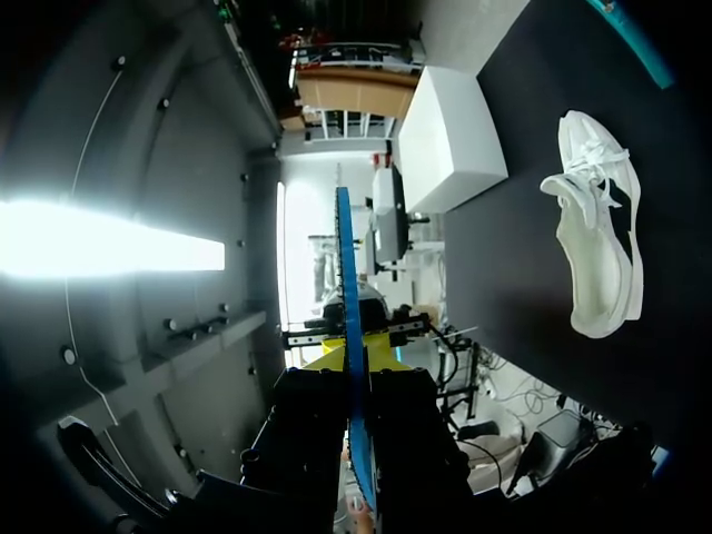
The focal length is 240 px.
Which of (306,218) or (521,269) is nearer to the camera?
(521,269)

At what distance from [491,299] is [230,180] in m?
4.601

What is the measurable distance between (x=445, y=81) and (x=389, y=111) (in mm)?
3332

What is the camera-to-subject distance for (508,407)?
1196 mm

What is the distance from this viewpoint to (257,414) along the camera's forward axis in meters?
4.222

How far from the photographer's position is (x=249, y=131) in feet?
12.486

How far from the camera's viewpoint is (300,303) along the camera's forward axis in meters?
4.520

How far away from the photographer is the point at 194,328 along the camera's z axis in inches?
104.31

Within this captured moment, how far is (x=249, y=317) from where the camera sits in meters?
3.978

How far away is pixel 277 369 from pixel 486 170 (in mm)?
5280

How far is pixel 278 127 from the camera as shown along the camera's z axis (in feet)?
14.398

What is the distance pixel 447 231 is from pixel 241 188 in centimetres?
467.8

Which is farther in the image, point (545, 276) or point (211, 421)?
point (211, 421)

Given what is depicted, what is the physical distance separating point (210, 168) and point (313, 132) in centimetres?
241.1

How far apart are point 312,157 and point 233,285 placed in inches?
120.00

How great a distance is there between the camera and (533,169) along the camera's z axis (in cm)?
32.2

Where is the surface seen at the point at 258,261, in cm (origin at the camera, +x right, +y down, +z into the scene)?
(-202.5, -1.3, 453.5)

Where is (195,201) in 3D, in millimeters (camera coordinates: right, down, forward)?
(-2381, -889, 2781)

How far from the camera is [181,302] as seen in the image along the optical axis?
2439 millimetres

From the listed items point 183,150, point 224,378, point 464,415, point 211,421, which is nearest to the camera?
point 464,415

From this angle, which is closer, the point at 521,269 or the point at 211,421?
the point at 521,269

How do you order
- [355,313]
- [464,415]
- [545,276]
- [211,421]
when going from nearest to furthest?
1. [355,313]
2. [545,276]
3. [464,415]
4. [211,421]

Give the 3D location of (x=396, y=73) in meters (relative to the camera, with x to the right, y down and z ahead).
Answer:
(0.535, -2.595, 2.447)
